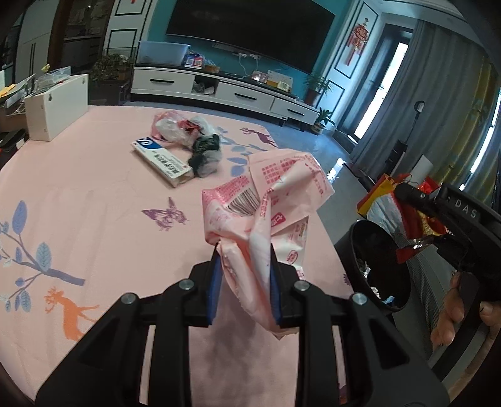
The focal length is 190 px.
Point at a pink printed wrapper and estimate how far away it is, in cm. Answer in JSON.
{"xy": [265, 207], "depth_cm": 11.0}
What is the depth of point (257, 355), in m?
0.15
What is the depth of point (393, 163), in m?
1.41
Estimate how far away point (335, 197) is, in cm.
130.1
